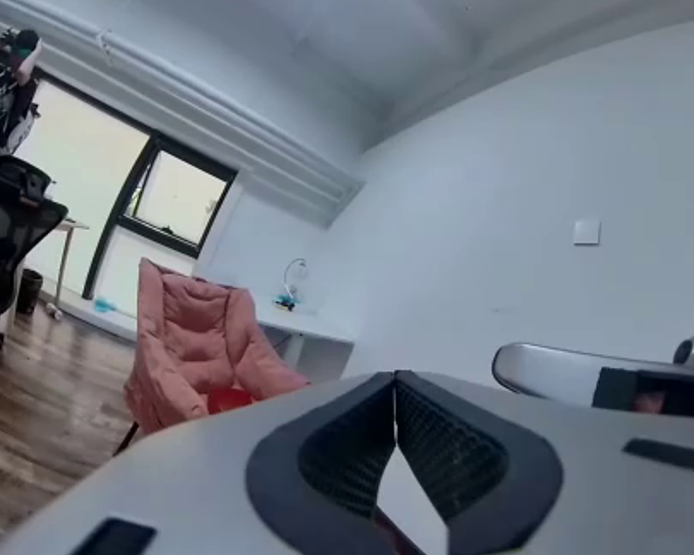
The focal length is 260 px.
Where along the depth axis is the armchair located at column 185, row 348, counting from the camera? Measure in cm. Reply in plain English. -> From where the picture was taken, the armchair located at column 185, row 348 is about 105 cm away.
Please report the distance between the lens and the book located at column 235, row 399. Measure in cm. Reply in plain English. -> From the lens, the book located at column 235, row 399 is about 101 cm away.
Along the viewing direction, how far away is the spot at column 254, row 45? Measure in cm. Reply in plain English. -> The depth of the spot at column 254, row 45 is 193 cm.
